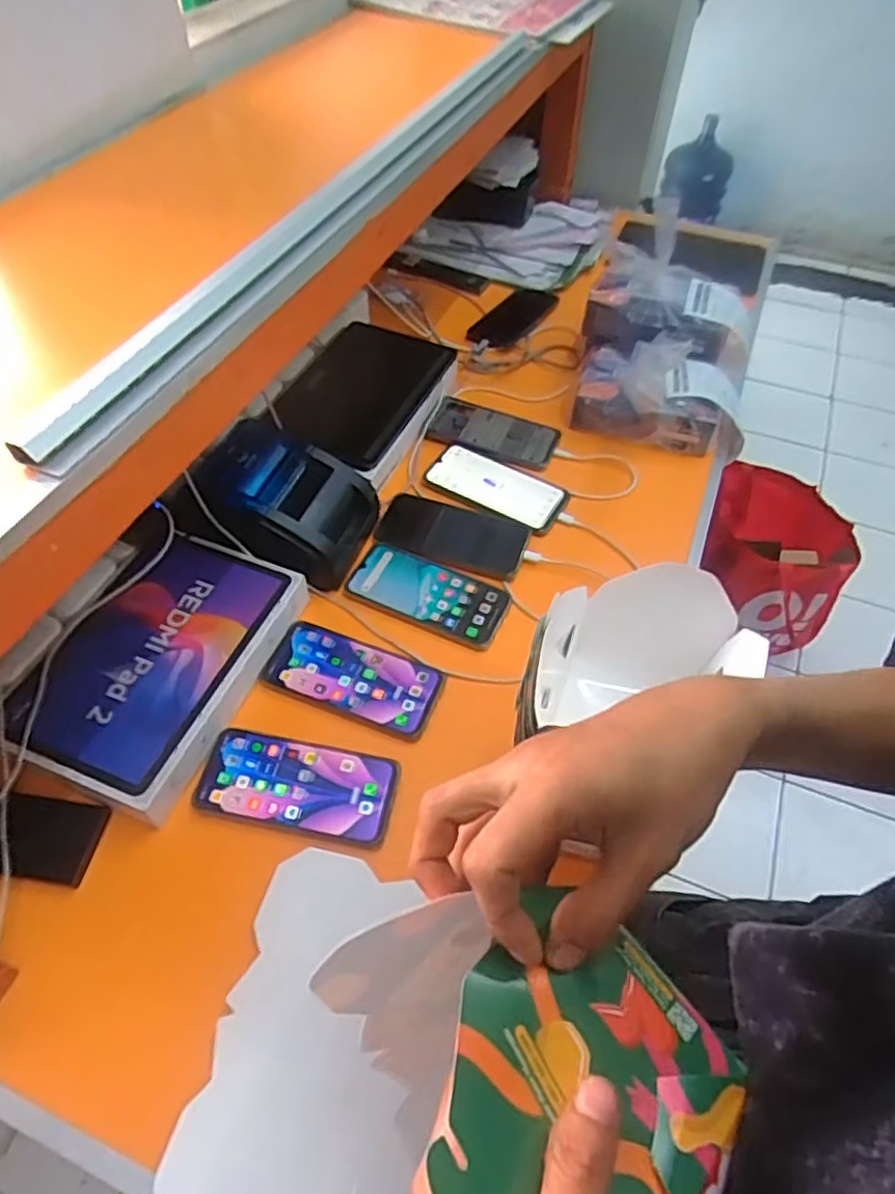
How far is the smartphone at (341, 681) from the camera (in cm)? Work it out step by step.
Opposite edges: (276, 648), (431, 708)
Actual size across the view ≈ 16.2 cm
Size in pixels = sqrt((431 - 276)^2 + (708 - 648)^2) = 166 px
Focal length ≈ 680 px
Distance from the camera = focal length * actual size / size in pixels = 680 * 16.2 / 166 = 66.4 cm
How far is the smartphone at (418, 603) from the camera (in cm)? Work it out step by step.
Opposite edges: (356, 567), (500, 623)
Actual size across the view ≈ 16.5 cm
Size in pixels = sqrt((500 - 356)^2 + (623 - 567)^2) = 155 px
Distance from the camera = focal length * actual size / size in pixels = 680 * 16.5 / 155 = 72.4 cm
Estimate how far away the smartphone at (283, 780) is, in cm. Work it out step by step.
Opposite edges: (204, 768), (391, 809)
Actual size across the view ≈ 16.9 cm
Size in pixels = sqrt((391 - 204)^2 + (809 - 768)^2) = 191 px
Distance from the camera = focal length * actual size / size in pixels = 680 * 16.9 / 191 = 60.2 cm
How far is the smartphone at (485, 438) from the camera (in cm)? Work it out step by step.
Opposite edges: (433, 417), (554, 454)
Actual size across the view ≈ 16.5 cm
Size in pixels = sqrt((554 - 433)^2 + (454 - 417)^2) = 127 px
Distance from the camera = focal length * actual size / size in pixels = 680 * 16.5 / 127 = 88.3 cm
